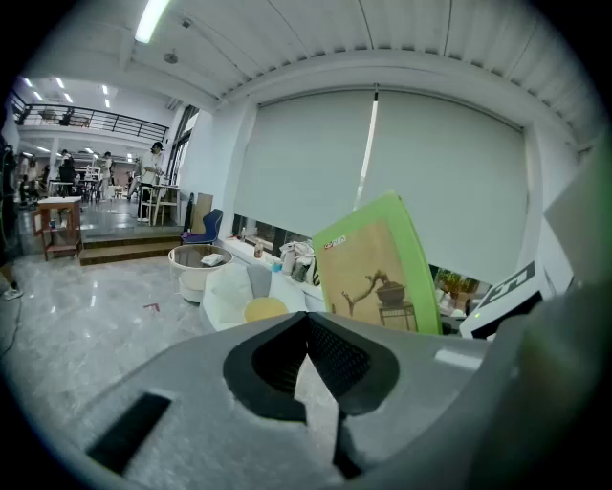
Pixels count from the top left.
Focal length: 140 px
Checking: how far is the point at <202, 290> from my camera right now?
The point at <202, 290> has a depth from the camera of 108 cm.
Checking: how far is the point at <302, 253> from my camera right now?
The point at <302, 253> has a depth from the camera of 141 cm.
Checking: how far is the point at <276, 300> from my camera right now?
The point at <276, 300> has a depth from the camera of 122 cm.
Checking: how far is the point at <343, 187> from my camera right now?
The point at <343, 187> has a depth from the camera of 134 cm.
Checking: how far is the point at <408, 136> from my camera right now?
The point at <408, 136> has a depth from the camera of 101 cm.
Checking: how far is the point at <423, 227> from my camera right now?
The point at <423, 227> has a depth from the camera of 104 cm.
